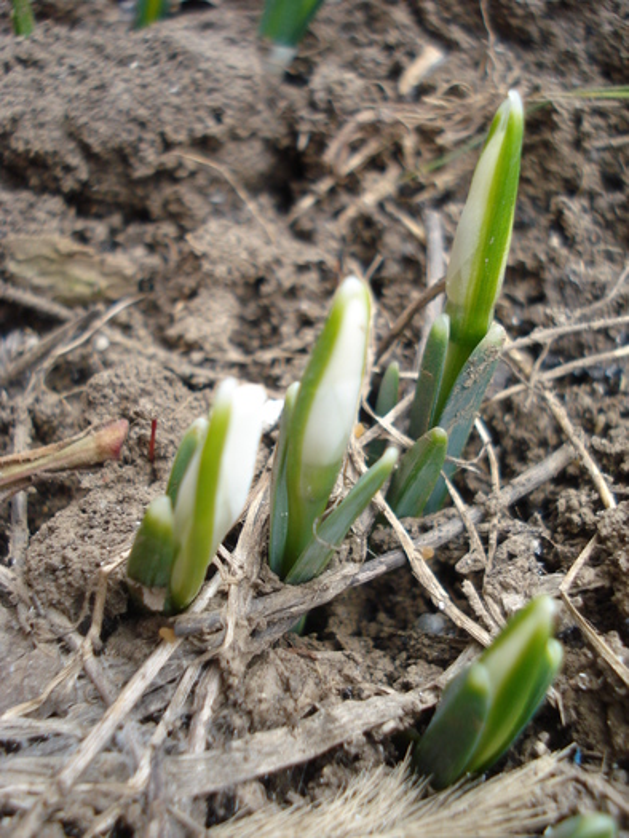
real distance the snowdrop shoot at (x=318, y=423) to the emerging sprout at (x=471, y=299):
1.6 inches
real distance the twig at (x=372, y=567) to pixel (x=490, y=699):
1.7 inches
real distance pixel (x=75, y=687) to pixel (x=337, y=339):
2.7 inches
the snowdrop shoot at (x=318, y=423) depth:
5.6 inches
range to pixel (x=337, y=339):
5.3 inches
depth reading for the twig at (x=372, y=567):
6.8 inches
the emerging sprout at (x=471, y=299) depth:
6.5 inches
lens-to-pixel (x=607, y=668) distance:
6.2 inches
